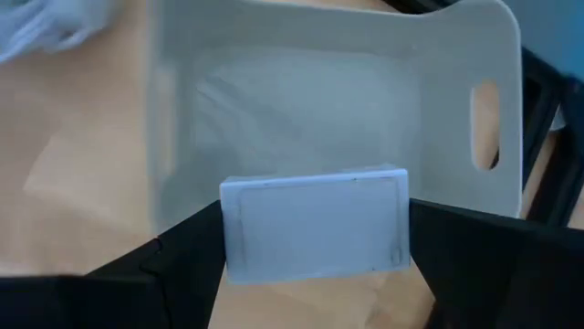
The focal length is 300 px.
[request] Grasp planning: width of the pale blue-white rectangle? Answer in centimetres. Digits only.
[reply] 3.4
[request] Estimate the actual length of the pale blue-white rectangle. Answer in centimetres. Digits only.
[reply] 6.0
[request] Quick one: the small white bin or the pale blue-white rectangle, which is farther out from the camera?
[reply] small white bin
